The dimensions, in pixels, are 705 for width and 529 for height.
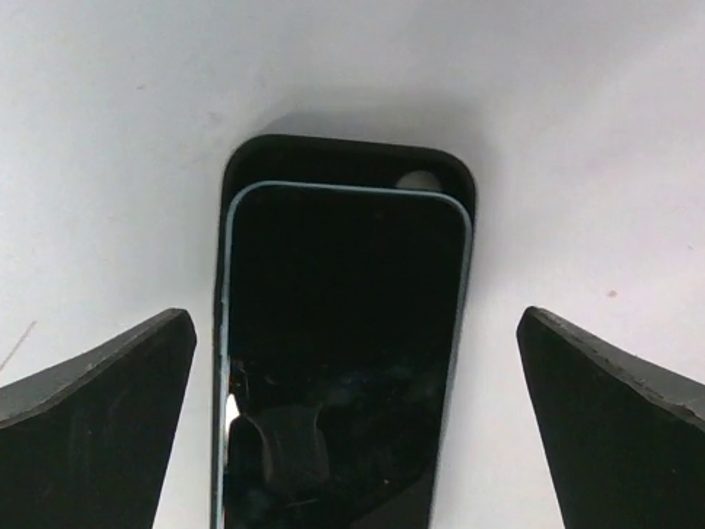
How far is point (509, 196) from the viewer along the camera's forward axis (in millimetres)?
194

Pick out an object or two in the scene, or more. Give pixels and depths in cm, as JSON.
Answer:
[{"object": "slightly larger black backing", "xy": [322, 156], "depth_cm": 17.2}]

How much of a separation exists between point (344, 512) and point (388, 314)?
0.072 m

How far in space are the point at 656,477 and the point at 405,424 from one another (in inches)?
4.51

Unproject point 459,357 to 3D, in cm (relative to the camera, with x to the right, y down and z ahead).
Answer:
(3.7, 3.2, 20.6)

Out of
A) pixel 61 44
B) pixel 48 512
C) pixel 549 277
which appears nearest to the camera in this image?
pixel 48 512

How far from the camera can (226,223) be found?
0.168 metres

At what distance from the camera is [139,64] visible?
0.167 m

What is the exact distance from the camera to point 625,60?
0.616 feet

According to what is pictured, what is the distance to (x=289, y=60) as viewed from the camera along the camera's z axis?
17.3 cm

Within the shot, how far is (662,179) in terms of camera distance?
0.201 meters

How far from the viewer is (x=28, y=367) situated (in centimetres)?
18.1

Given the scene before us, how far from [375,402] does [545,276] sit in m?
0.073

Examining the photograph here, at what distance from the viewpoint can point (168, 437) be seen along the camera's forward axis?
0.447 ft

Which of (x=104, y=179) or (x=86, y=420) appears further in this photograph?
(x=104, y=179)

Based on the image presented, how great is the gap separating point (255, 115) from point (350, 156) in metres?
0.031

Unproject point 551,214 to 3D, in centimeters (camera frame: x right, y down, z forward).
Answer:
(6.7, -1.7, 19.8)

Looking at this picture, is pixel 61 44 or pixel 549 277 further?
pixel 549 277
